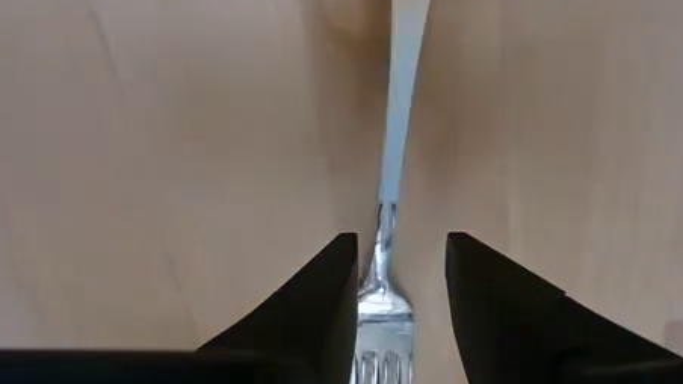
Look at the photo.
1. From where this photo was taken, how far away is the orange-handled fork at <395, 148>?
126 millimetres
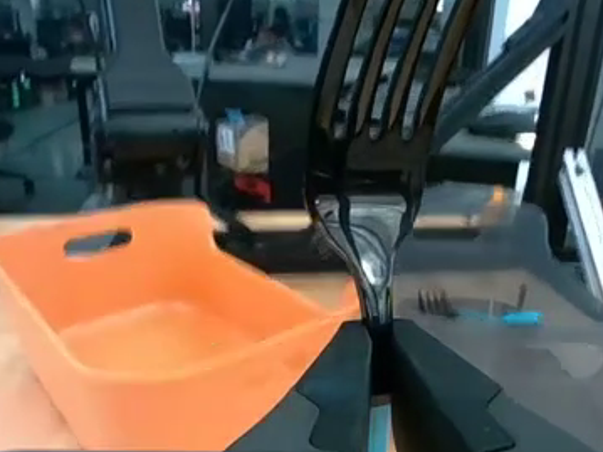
2. From where this photo was taken, how far away is the orange container at <145, 335>?
367 millimetres
